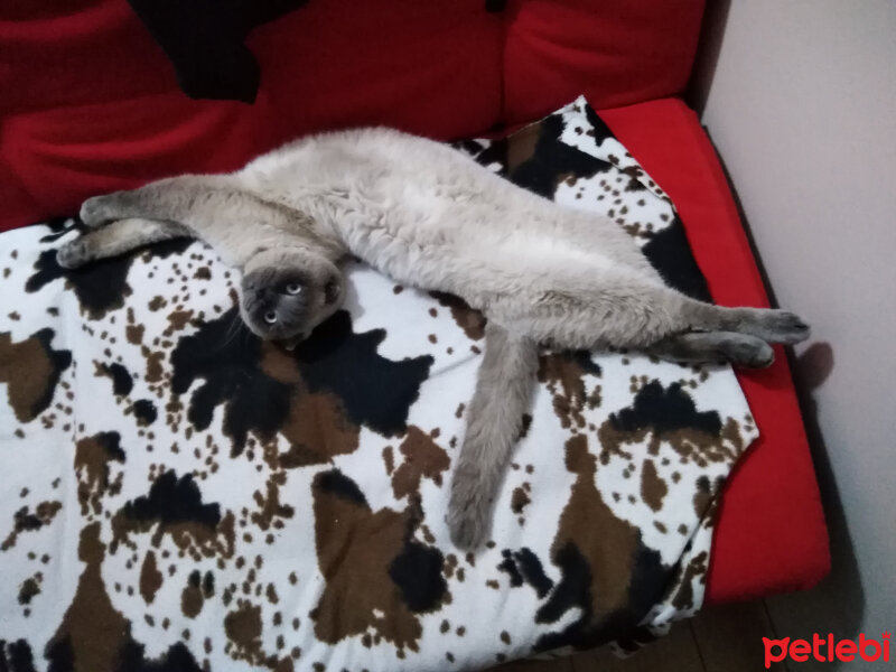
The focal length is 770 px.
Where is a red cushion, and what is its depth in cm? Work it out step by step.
Location: (780, 457)
Opposite edges: (672, 103), (793, 587)
Apparent size = √((793 - 672)² + (587 - 103)²) = 499 px
Physical size ≈ 60.0 cm
Depth = focal length · physical size / apparent size = 770 · 60.0 / 499 = 92.6 cm
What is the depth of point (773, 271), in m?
1.02
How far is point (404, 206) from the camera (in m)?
1.06
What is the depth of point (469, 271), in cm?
101.0
